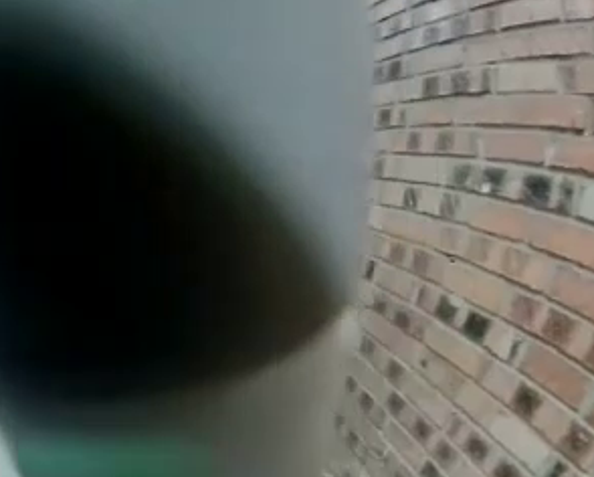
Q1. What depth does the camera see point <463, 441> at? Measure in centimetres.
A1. 44.2 cm, roughly.

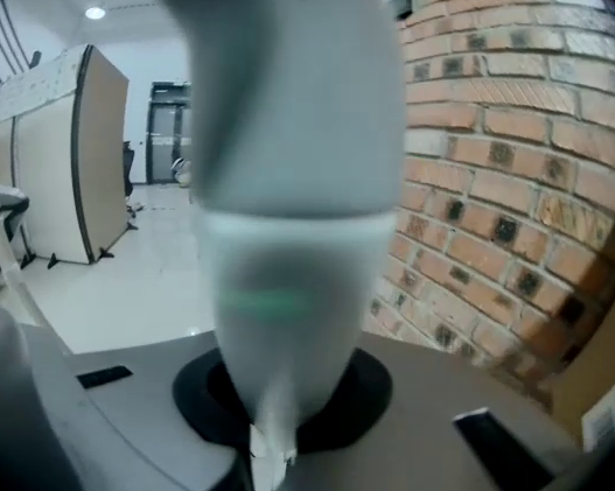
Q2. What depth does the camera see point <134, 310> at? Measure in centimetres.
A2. 74.5 cm, roughly.

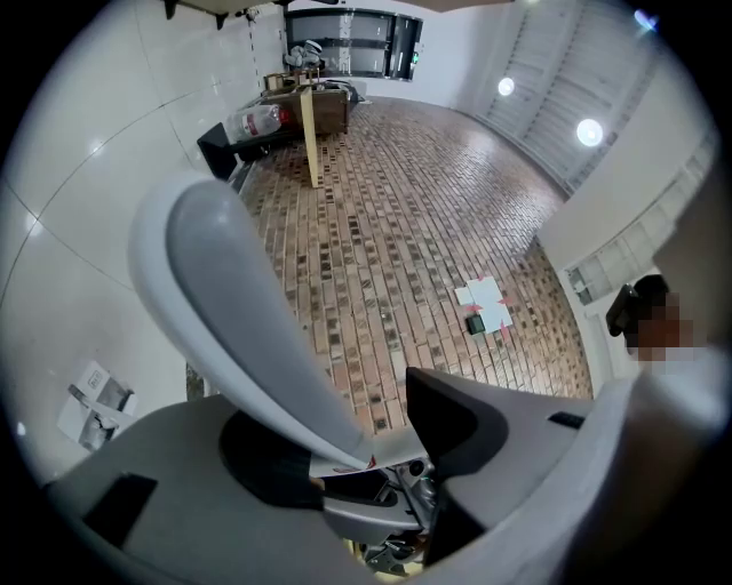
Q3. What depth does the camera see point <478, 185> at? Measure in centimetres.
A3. 130.8 cm, roughly.

